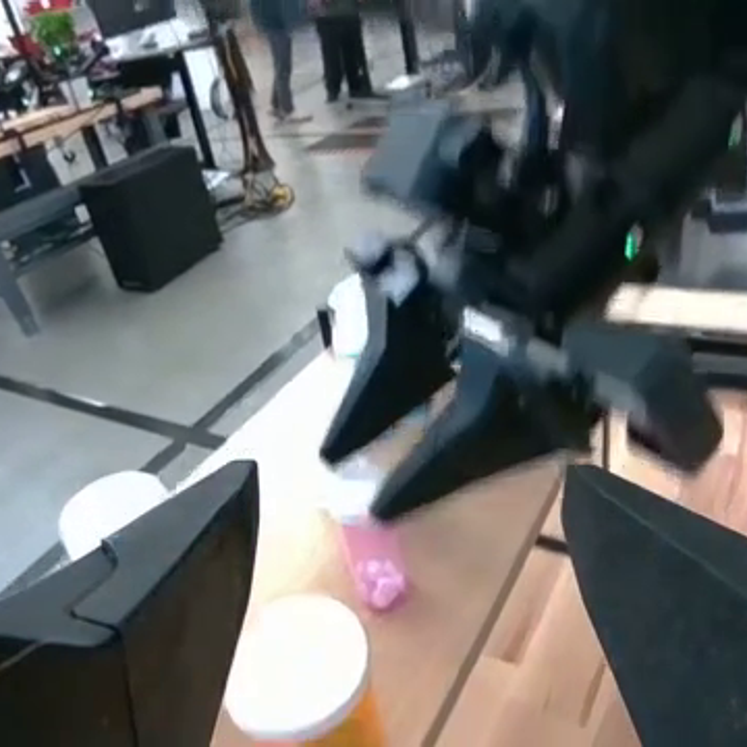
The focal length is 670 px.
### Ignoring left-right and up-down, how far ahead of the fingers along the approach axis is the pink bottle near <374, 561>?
~5.5 inches

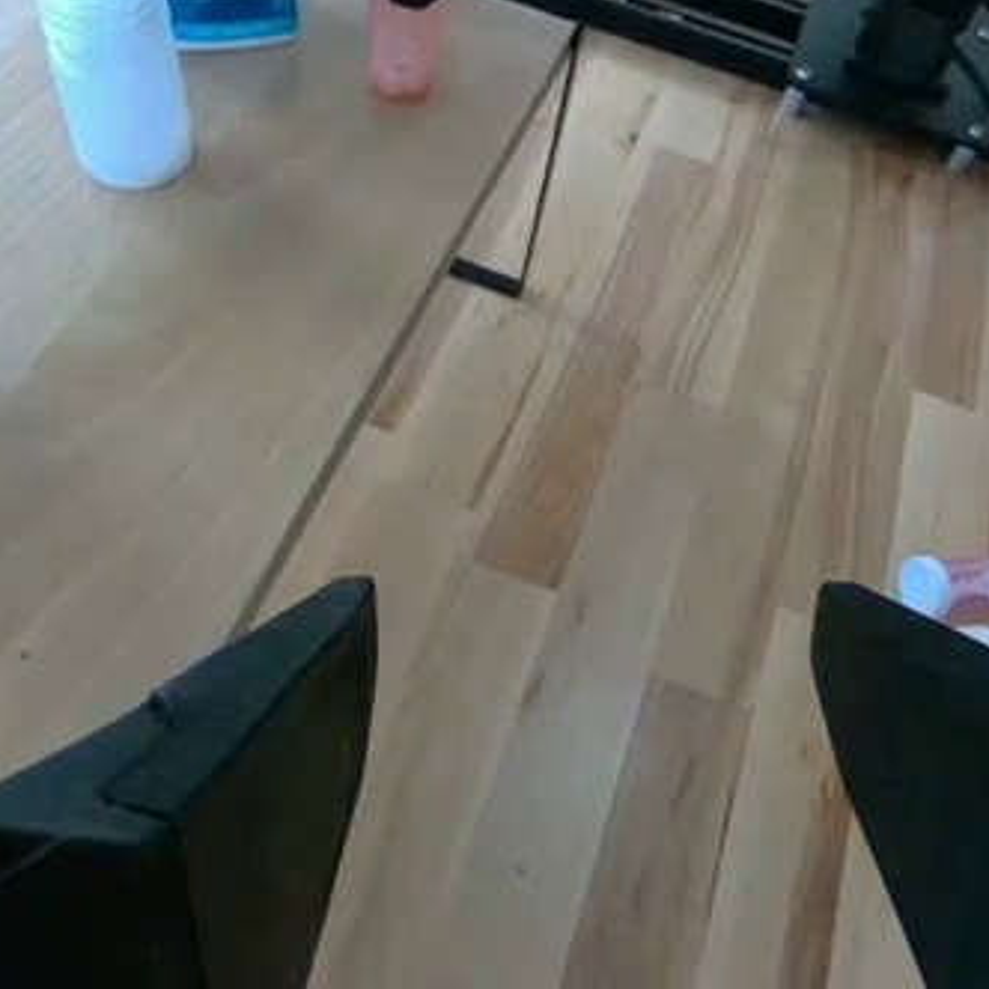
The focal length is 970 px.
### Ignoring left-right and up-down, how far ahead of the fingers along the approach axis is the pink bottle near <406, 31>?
~9.4 inches

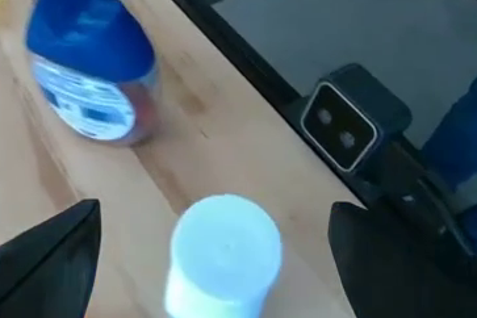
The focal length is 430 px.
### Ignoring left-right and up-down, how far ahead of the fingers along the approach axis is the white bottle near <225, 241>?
~1.3 inches

